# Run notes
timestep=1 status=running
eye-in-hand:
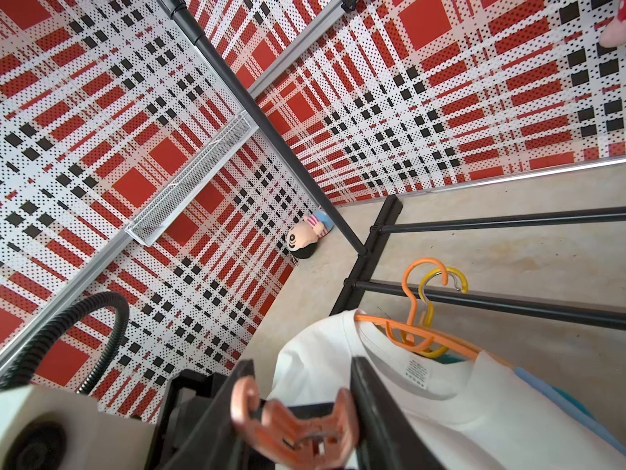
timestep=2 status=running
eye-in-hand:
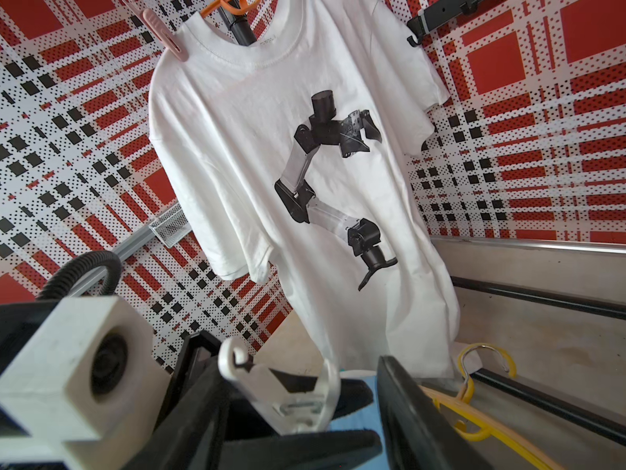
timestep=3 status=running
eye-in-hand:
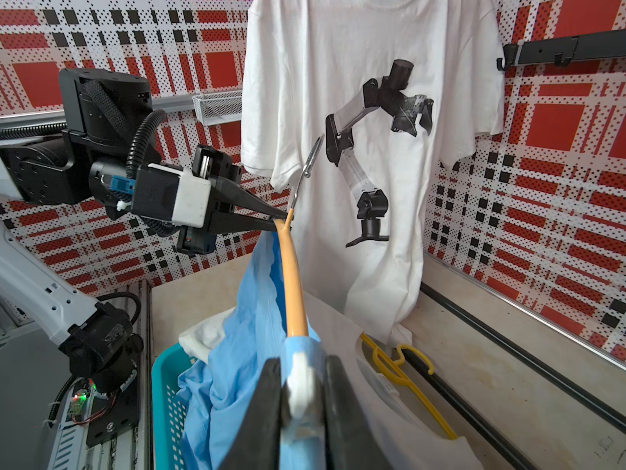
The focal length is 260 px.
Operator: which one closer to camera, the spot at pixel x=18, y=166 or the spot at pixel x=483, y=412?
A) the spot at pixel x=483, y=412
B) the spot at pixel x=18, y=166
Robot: B) the spot at pixel x=18, y=166
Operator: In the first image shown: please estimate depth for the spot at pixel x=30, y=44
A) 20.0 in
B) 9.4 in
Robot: A) 20.0 in
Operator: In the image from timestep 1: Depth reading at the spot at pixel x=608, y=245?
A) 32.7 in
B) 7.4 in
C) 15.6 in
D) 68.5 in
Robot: C) 15.6 in
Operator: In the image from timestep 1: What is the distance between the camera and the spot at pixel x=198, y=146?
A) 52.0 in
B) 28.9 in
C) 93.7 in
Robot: B) 28.9 in
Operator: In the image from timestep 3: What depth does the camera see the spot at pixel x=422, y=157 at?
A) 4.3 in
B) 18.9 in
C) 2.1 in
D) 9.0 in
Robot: B) 18.9 in
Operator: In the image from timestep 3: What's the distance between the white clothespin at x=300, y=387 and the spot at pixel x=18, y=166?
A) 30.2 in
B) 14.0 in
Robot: B) 14.0 in
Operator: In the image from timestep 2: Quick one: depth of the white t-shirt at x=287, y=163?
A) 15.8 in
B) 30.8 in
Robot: A) 15.8 in
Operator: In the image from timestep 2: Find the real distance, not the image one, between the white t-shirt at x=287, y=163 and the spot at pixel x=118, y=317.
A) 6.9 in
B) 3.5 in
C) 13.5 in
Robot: C) 13.5 in
